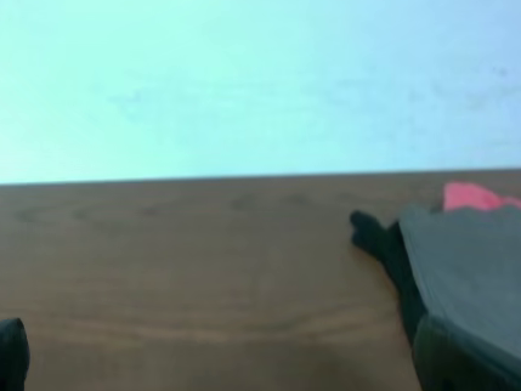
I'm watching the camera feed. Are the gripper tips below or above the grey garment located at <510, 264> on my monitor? Below.
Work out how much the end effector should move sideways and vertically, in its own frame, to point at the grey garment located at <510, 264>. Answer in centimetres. Right 29.3 centimetres, down 14.5 centimetres.
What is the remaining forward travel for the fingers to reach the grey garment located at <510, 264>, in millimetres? 263 millimetres.
